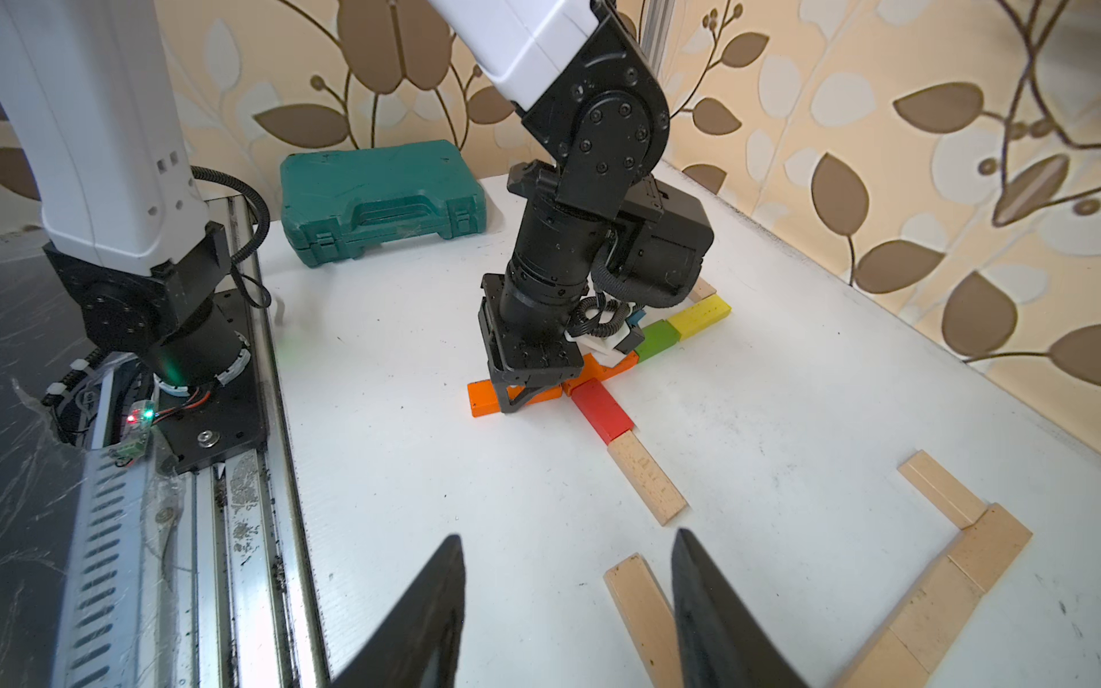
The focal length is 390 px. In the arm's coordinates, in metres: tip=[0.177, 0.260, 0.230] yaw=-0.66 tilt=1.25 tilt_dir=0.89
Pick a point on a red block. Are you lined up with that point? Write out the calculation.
Red block: at (605, 417)
Where the gripper would land, going straight down: (531, 676)
Gap right in the image ≈ 0.060 m
Gap up in the image ≈ 0.182 m
Image right, in the arm's axes = (cos(yaw), sin(yaw)) = (cos(-0.66), sin(-0.66)) = (0.790, -0.613)
Image up, in the arm's axes = (-sin(yaw), cos(yaw)) = (0.613, 0.790)
Move = gap right × image right + gap up × image up = 0.060 × (0.790, -0.613) + 0.182 × (0.613, 0.790) = (0.159, 0.107) m
New position = tip + move = (0.177, 0.260) + (0.159, 0.107) = (0.336, 0.367) m
Distance to move = √(0.159² + 0.107²) = 0.192 m
Lined up (within 0.02 m)? 0.192 ≥ 0.02, so no
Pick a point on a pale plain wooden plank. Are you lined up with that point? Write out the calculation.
Pale plain wooden plank: at (651, 483)
Where the gripper would land, going straight down: (531, 676)
Gap right in the image ≈ 0.095 m
Gap up in the image ≈ 0.122 m
Image right, in the arm's axes = (cos(yaw), sin(yaw)) = (cos(-0.66), sin(-0.66)) = (0.790, -0.613)
Image up, in the arm's axes = (-sin(yaw), cos(yaw)) = (0.613, 0.790)
Move = gap right × image right + gap up × image up = 0.095 × (0.790, -0.613) + 0.122 × (0.613, 0.790) = (0.150, 0.038) m
New position = tip + move = (0.177, 0.260) + (0.150, 0.038) = (0.327, 0.298) m
Distance to move = √(0.150² + 0.038²) = 0.155 m
Lined up (within 0.02 m)? 0.155 ≥ 0.02, so no
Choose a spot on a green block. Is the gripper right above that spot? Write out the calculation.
Green block: at (659, 333)
Where the gripper would land, going straight down: (531, 676)
Gap right in the image ≈ 0.130 m
Gap up in the image ≈ 0.289 m
Image right, in the arm's axes = (cos(yaw), sin(yaw)) = (cos(-0.66), sin(-0.66)) = (0.790, -0.613)
Image up, in the arm's axes = (-sin(yaw), cos(yaw)) = (0.613, 0.790)
Move = gap right × image right + gap up × image up = 0.130 × (0.790, -0.613) + 0.289 × (0.613, 0.790) = (0.280, 0.149) m
New position = tip + move = (0.177, 0.260) + (0.280, 0.149) = (0.457, 0.409) m
Distance to move = √(0.280² + 0.149²) = 0.317 m
Lined up (within 0.02 m)? 0.317 ≥ 0.02, so no
